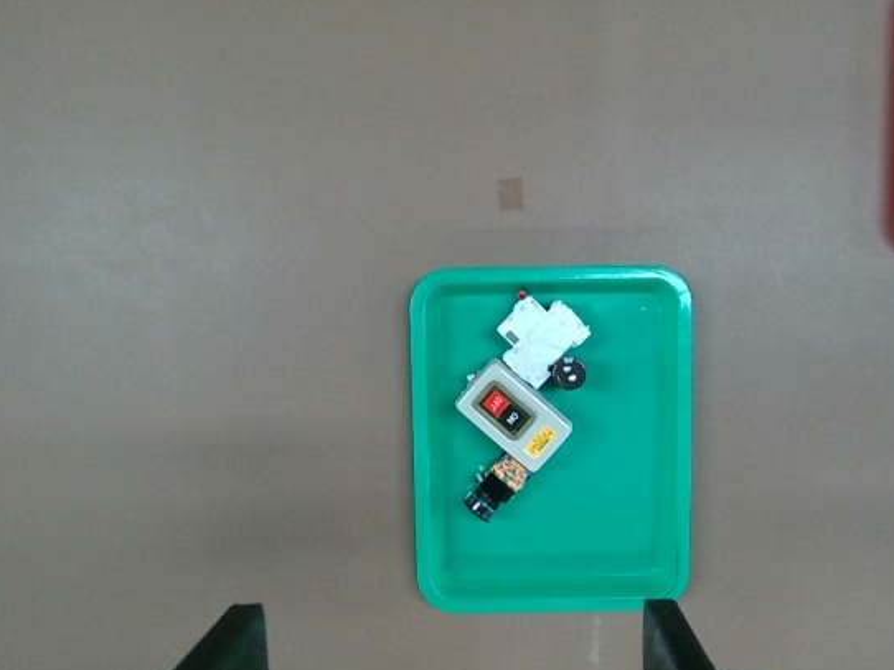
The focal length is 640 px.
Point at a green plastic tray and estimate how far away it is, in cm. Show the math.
Pixel: (594, 537)
Opposite edges: (550, 268), (556, 610)
Apparent size = sqrt((556 - 550)^2 + (610 - 268)^2) = 342 px
Real size ≈ 32.8 cm
Distance = focal length * real size / apparent size = 640 * 32.8 / 342 = 61.4 cm
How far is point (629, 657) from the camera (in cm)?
65.0
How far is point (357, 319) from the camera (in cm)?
62.1
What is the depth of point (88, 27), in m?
0.60
